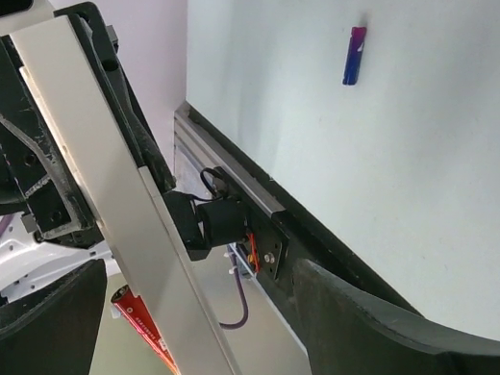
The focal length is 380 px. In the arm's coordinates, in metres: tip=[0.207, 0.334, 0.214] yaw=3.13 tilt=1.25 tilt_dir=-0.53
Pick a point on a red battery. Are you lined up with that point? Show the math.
Red battery: pixel (131, 305)
Spot straight below the gripper: right of the picture
Offset right in the picture ~ 0.003 m
Offset up in the picture ~ -0.011 m
Picture right, in the arm's axes = (cos(yaw), sin(yaw)) = (cos(3.13), sin(3.13)) = (-1.000, 0.012)
Picture up, in the arm's axes = (-sin(yaw), cos(yaw)) = (-0.012, -1.000)
Move = offset right * picture right + offset up * picture up = 0.003 * (-1.000, 0.012) + (-0.011) * (-0.012, -1.000) = (-0.003, 0.011) m
Goal = tip + move = (0.207, 0.334) + (-0.003, 0.011) = (0.204, 0.345) m
Distance to move = sqrt((-0.003)**2 + 0.011**2) = 0.011 m
Lined up (within 0.02 m)? 0.011 < 0.02, so yes
